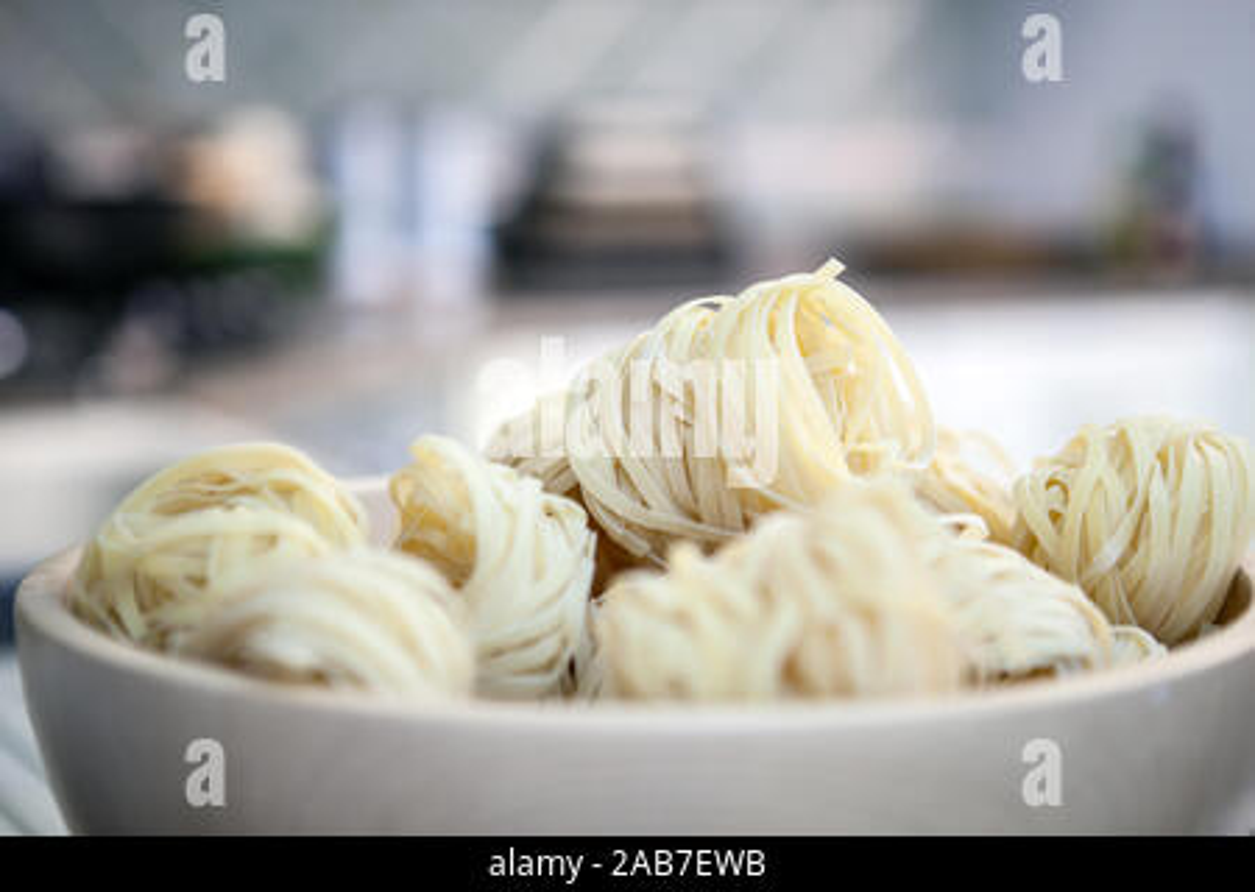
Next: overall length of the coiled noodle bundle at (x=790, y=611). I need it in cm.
approximately 6.3 centimeters
